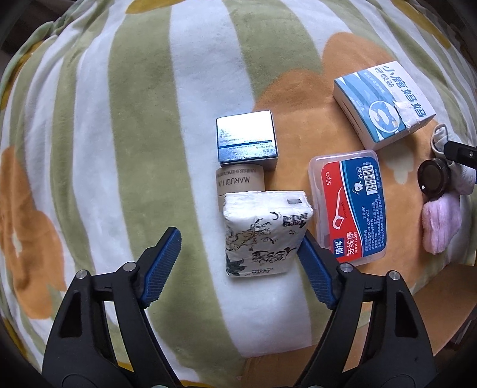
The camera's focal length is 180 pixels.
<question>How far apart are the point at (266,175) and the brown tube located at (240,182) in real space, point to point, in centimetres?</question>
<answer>The estimated distance from the brown tube located at (240,182) to the point at (266,175) is 3 cm.</answer>
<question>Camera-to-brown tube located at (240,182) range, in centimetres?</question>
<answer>The camera depth at the brown tube located at (240,182) is 12 cm.</answer>
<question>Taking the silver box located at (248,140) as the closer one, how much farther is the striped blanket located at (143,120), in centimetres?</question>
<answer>With the silver box located at (248,140) set to zero depth, the striped blanket located at (143,120) sits at 3 cm.</answer>
